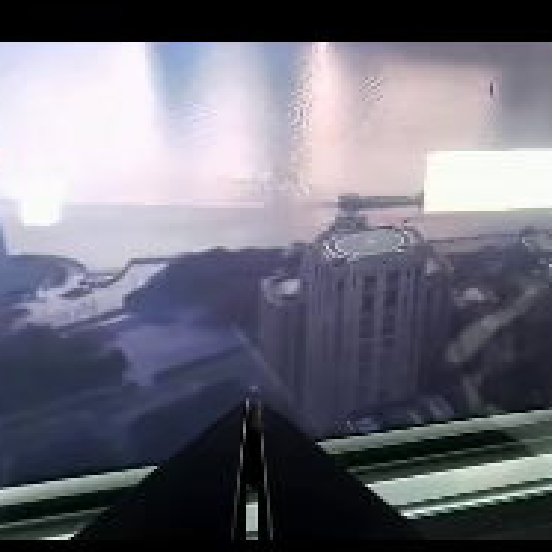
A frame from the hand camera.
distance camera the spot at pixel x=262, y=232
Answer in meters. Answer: 0.467 m
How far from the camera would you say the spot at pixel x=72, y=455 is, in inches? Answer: 18.8 in
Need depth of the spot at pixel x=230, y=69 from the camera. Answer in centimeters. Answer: 42.5 cm
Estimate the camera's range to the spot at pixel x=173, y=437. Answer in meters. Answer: 0.499 m
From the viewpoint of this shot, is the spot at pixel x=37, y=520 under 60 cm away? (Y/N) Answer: Y
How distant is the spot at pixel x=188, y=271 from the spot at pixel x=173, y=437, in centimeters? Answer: 12.5 cm
